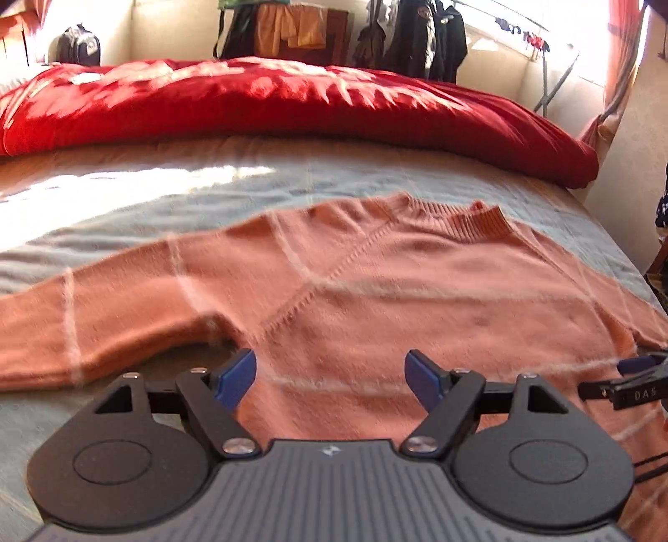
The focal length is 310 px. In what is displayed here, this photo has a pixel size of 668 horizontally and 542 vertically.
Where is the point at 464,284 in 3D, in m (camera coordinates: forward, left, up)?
(0.283, -0.130, -0.002)

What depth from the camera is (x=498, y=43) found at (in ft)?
5.357

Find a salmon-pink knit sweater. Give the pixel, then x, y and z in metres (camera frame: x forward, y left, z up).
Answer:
(375, 284), at (0.267, -0.039, -0.002)

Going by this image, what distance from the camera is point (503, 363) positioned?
0.220m

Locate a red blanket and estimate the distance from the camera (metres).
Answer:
[292,104], 0.481 metres

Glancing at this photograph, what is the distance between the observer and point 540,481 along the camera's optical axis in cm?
4.1

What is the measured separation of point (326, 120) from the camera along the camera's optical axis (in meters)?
0.507

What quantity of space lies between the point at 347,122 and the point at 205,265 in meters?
0.399

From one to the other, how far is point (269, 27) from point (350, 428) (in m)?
1.716

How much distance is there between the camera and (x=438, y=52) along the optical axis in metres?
1.357

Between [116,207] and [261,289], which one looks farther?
[116,207]

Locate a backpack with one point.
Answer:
(77,45)

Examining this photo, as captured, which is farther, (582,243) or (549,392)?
(582,243)

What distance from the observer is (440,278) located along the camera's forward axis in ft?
0.932

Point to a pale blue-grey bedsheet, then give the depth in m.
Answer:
(208, 195), 0.360 m

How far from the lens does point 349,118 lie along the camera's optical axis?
510 millimetres

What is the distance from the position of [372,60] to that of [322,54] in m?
0.307

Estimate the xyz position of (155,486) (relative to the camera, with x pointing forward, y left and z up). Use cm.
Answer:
(4.3, 3.3, -3.9)

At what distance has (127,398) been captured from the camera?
0.079 meters

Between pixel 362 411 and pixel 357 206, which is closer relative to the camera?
pixel 362 411

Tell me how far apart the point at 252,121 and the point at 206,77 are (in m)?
0.182
